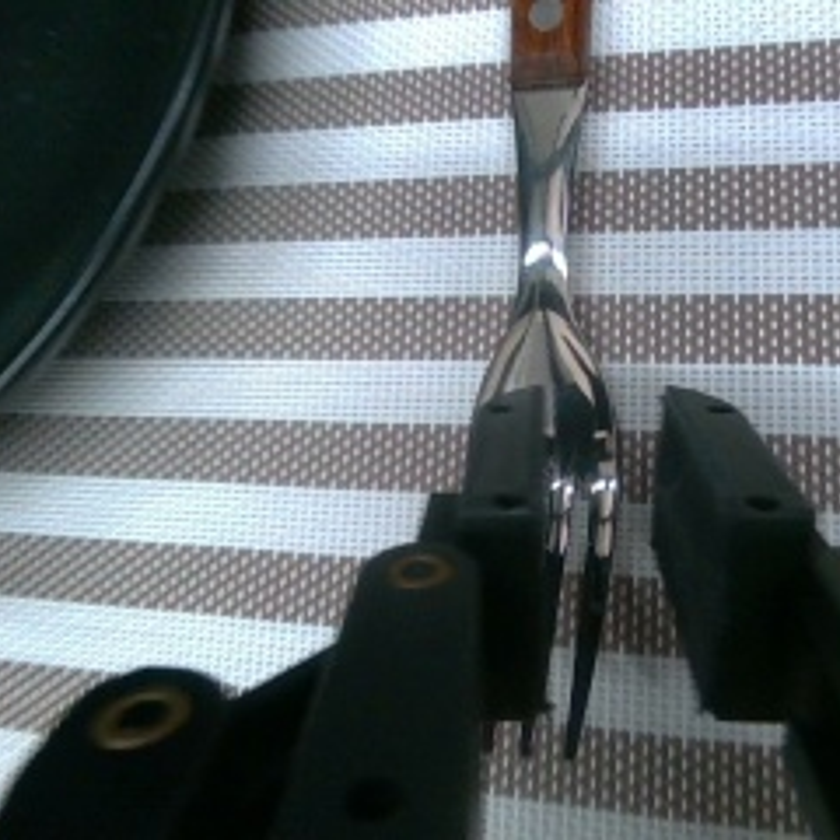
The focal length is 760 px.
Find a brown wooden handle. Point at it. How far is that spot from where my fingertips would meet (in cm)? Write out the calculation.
Where the fingertips would meet: at (587, 463), depth: about 11.2 cm
Brown wooden handle: at (568, 57), depth: about 12.9 cm
Forward = object depth - fingertip depth = 12.9 - 11.2 = 1.7 cm
Right of the fingertips: about -0.2 cm
Down from the fingertips: about -6.8 cm
Distance = sqrt(forward^2 + right^2 + down^2) = sqrt(1.7^2 + (-0.2)^2 + (-6.8)^2) = 7.0 cm
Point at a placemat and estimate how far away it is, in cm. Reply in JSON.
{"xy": [148, 526], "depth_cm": 13.6}
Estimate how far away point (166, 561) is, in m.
0.13
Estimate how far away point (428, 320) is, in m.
0.13
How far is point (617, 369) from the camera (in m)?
0.12
